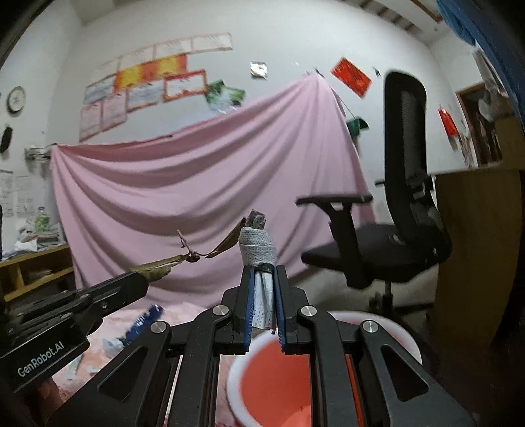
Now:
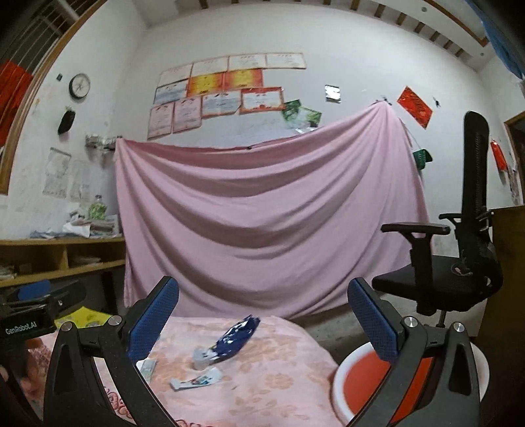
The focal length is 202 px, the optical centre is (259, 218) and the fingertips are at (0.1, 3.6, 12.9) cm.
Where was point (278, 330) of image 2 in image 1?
[180, 318]
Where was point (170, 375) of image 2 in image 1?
[90, 364]
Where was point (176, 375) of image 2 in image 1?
[94, 364]
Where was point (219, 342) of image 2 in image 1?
[128, 332]
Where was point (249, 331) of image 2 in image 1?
[153, 320]
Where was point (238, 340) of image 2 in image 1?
[143, 329]
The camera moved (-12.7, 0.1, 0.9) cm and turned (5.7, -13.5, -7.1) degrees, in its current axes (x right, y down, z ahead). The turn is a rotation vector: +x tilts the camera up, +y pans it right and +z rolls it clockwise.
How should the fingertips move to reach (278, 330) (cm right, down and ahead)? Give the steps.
In image 1: (180, 318)
Lens distortion: too large to triangulate
Estimated depth ≈ 32.5 cm
Right of the camera ≈ 3.3 cm
Down from the camera ≈ 20.3 cm
From the fingertips = (right, down, depth) - fingertips = (3.3, 20.3, 32.5) - (0.1, 3.6, 12.9) = (3.2, 16.7, 19.6) cm
Between the fingers? no
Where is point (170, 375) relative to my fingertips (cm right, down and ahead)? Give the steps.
In image 1: (90, 364)
Lens distortion: too large to triangulate
Estimated depth ≈ 19.5 cm
Right of the camera ≈ -12.4 cm
Down from the camera ≈ 21.6 cm
From the fingertips = (right, down, depth) - fingertips = (-12.4, 21.6, 19.5) - (0.1, 3.6, 12.9) = (-12.5, 18.0, 6.6) cm
Between the fingers? no
